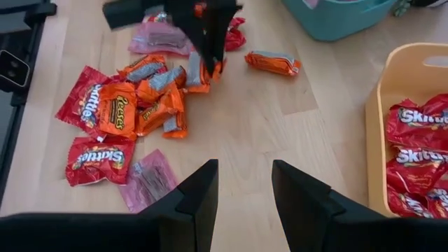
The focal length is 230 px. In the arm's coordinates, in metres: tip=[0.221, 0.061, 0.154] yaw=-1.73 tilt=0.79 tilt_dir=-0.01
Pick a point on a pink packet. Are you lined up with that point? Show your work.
Pink packet: pixel (151, 178)
Where the gripper would land if it went straight down: (254, 201)
Offset right in the picture: about -0.125 m
Offset up in the picture: about 0.026 m
Picture right, in the arm's axes = (cos(yaw), sin(yaw)) = (cos(-1.73), sin(-1.73)) = (-0.159, -0.987)
Picture up, in the arm's axes = (-sin(yaw), cos(yaw)) = (0.987, -0.159)
Move = offset right * picture right + offset up * picture up = -0.125 * (-0.159, -0.987) + 0.026 * (0.987, -0.159) = (0.046, 0.119) m
Goal = tip + move = (0.221, 0.061) + (0.046, 0.119) = (0.267, 0.180) m
Distance to move = sqrt(0.046^2 + 0.119^2) = 0.128 m
Lined up (within 0.02 m)? 0.128 >= 0.02, so no
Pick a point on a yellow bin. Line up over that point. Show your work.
Yellow bin: pixel (413, 80)
Where the gripper would land if it went straight down: (254, 201)
Offset right in the picture: about 0.191 m
Offset up in the picture: about 0.131 m
Picture right, in the arm's axes = (cos(yaw), sin(yaw)) = (cos(-1.73), sin(-1.73)) = (-0.159, -0.987)
Picture up, in the arm's axes = (-sin(yaw), cos(yaw)) = (0.987, -0.159)
Move = offset right * picture right + offset up * picture up = 0.191 * (-0.159, -0.987) + 0.131 * (0.987, -0.159) = (0.099, -0.209) m
Goal = tip + move = (0.221, 0.061) + (0.099, -0.209) = (0.320, -0.148) m
Distance to move = sqrt(0.099^2 + (-0.209)^2) = 0.231 m
Lined up already (within 0.02 m)? 0.231 >= 0.02, so no
